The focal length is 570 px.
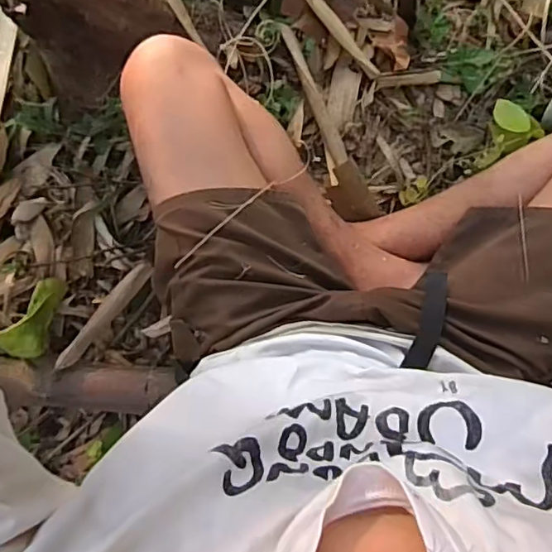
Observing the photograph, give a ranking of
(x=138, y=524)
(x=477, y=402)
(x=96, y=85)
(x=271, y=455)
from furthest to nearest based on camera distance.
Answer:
(x=96, y=85) > (x=477, y=402) > (x=271, y=455) > (x=138, y=524)

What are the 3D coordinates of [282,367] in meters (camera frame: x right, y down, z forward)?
(0.006, 0.085, 0.525)

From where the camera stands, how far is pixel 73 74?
2.582ft

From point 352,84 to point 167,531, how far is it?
26.77 inches

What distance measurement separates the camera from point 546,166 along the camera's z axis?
2.070 feet

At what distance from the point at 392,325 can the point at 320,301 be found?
77 millimetres

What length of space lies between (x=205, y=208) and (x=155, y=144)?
0.095 metres

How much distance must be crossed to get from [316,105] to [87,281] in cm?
42.1

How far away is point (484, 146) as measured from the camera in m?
0.767

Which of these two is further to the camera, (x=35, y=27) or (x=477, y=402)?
(x=35, y=27)

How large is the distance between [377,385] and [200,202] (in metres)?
0.277

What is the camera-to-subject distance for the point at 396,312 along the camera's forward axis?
559mm

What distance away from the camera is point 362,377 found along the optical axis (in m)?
0.488

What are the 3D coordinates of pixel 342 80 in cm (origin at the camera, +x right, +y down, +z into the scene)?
(9.4, -27.5, 79.9)

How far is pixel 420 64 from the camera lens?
78.3cm

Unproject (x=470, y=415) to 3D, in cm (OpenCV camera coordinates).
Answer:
(13.8, 9.9, 39.8)

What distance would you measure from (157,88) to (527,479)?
52.0 cm

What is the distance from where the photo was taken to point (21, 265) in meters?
0.843

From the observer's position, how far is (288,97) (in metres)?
0.781

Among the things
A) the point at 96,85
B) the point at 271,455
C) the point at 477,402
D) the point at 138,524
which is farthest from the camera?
the point at 96,85

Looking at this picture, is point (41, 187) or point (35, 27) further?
point (41, 187)

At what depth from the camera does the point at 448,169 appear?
30.65 inches

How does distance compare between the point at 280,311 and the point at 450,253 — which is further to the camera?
the point at 450,253
